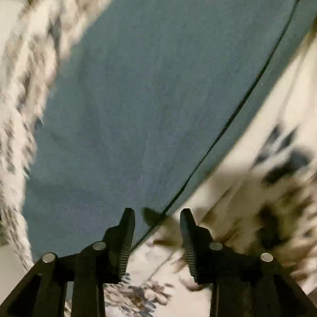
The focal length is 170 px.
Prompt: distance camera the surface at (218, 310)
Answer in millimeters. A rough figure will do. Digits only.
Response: 37

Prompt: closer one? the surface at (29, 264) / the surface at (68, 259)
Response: surface at (68, 259)

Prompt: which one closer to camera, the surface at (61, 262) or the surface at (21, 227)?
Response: surface at (61, 262)

